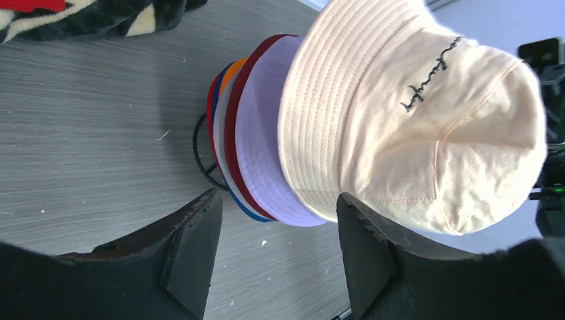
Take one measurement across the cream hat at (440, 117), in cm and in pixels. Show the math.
True size ≈ 19.5 cm
Edge pixels: (281, 99), (544, 129)
Size in the image = √((544 - 281)² + (129 - 99)²) = 265 px
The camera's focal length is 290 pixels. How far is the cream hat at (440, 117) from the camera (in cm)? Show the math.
Depth = focal length · true size / size in the image = 290 · 19.5 / 265 = 21.3 cm
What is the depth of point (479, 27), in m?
0.71
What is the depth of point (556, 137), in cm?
28.5
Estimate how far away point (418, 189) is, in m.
0.21
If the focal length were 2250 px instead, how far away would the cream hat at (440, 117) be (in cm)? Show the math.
Depth = focal length · true size / size in the image = 2250 · 19.5 / 265 = 165.6 cm
